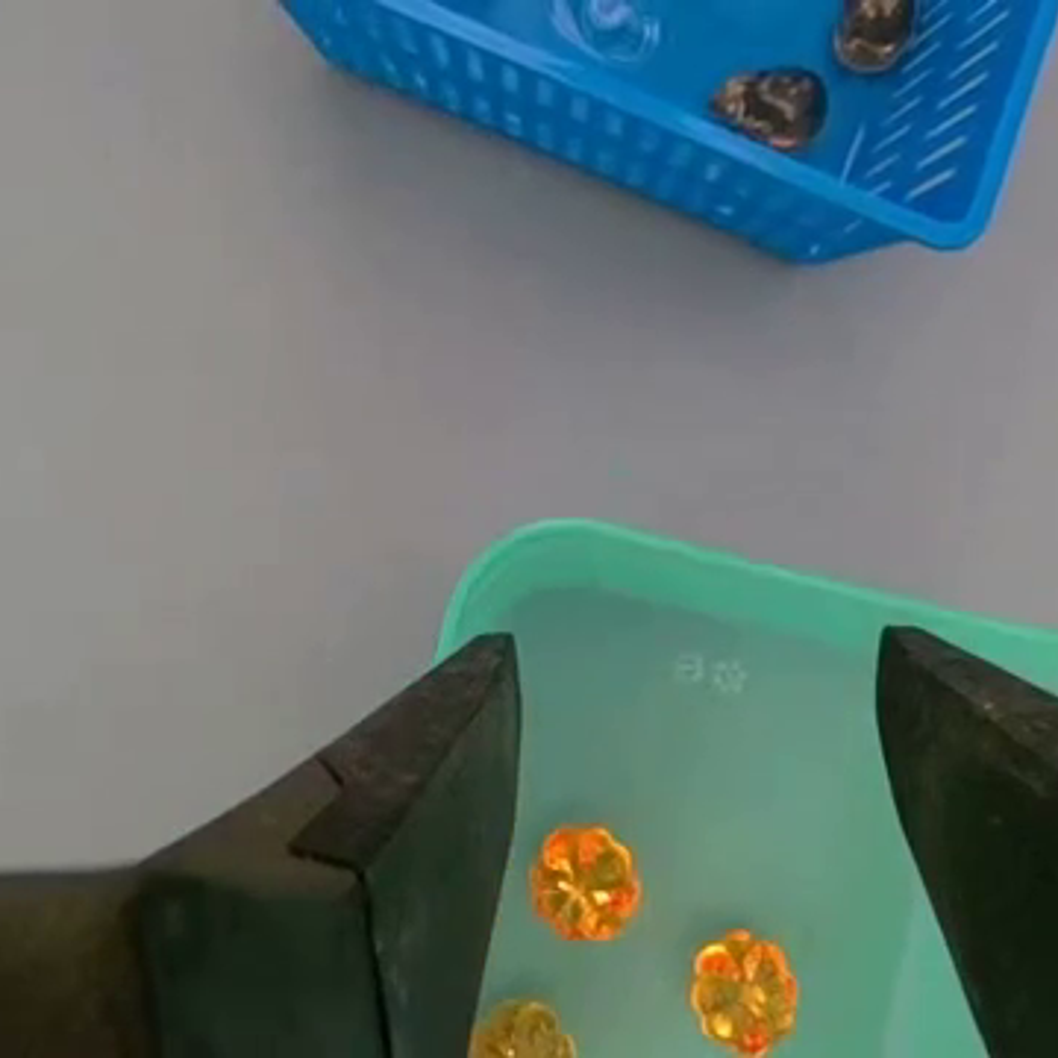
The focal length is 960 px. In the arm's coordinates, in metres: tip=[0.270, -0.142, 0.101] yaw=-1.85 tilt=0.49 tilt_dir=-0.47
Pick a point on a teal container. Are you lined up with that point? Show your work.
Teal container: at (697, 656)
Going straight down, the gripper lands at: (603, 673)
Gap right in the picture ≈ 0.021 m
Gap up in the picture ≈ 0.004 m
Picture right, in the arm's axes = (cos(yaw), sin(yaw)) = (cos(-1.85), sin(-1.85)) = (-0.276, -0.961)
Picture up, in the arm's axes = (-sin(yaw), cos(yaw)) = (0.961, -0.276)
Move = gap right × picture right + gap up × picture up = 0.021 × (-0.276, -0.961) + 0.004 × (0.961, -0.276) = (-0.002, -0.021) m
Goal = tip + move = (0.270, -0.142) + (-0.002, -0.021) = (0.268, -0.163) m
Distance to move = √((-0.002)² + (-0.021)²) = 0.021 m
Lined up (within 0.02 m)? 0.021 ≥ 0.02, so no
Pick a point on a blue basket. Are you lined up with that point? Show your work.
Blue basket: at (580, 74)
Going straight down, the gripper lands at: (603, 673)
Gap right in the picture ≈ -0.011 m
Gap up in the picture ≈ 0.103 m
Picture right, in the arm's axes = (cos(yaw), sin(yaw)) = (cos(-1.85), sin(-1.85)) = (-0.276, -0.961)
Picture up, in the arm's axes = (-sin(yaw), cos(yaw)) = (0.961, -0.276)
Move = gap right × picture right + gap up × picture up = -0.011 × (-0.276, -0.961) + 0.103 × (0.961, -0.276) = (0.102, -0.018) m
Goal = tip + move = (0.270, -0.142) + (0.102, -0.018) = (0.372, -0.160) m
Distance to move = √(0.102² + (-0.018)²) = 0.104 m
Lined up (within 0.02 m)? 0.104 ≥ 0.02, so no
